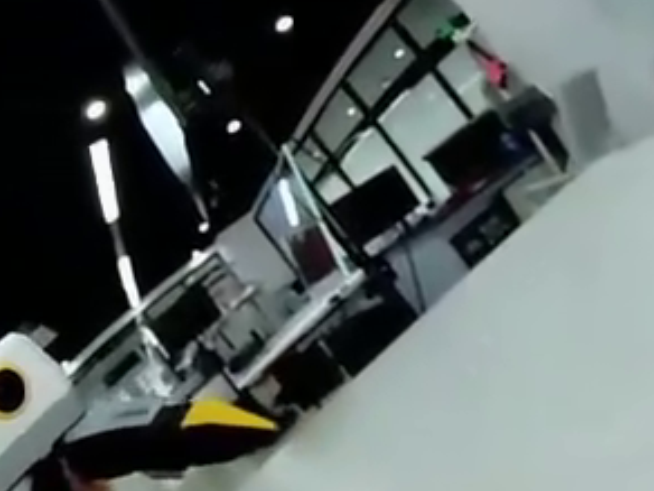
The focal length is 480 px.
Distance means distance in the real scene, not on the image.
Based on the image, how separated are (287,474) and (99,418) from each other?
0.313 m

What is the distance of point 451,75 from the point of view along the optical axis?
3.304 m

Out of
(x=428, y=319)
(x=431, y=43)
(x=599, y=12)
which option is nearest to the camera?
(x=428, y=319)

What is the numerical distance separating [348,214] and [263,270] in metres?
2.079

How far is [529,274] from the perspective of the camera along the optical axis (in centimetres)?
54.5

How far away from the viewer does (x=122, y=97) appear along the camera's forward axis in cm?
259.6

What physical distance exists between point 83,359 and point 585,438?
15.405 ft

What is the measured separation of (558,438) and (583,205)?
1.812 ft

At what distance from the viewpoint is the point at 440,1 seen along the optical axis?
301.4cm

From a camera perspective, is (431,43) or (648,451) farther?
(431,43)

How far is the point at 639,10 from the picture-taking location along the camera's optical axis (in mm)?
1555

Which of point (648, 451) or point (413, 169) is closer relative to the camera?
point (648, 451)

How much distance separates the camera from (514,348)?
389 mm

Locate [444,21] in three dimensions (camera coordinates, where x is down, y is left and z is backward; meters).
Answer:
(-1.660, -0.755, -3.093)

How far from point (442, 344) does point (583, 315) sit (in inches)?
7.96

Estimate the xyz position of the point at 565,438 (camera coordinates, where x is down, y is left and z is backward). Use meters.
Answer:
(0.108, -0.138, -0.233)

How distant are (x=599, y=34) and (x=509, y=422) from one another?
7.043 feet

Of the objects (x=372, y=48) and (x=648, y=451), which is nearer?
(x=648, y=451)

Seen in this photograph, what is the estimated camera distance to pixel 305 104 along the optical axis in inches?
166.81

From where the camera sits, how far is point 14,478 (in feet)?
0.610

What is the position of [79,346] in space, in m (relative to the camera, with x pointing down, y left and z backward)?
(0.830, 2.453, -4.134)

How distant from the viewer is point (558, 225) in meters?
0.670

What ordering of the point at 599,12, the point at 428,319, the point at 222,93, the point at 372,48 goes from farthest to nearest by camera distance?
1. the point at 372,48
2. the point at 599,12
3. the point at 222,93
4. the point at 428,319
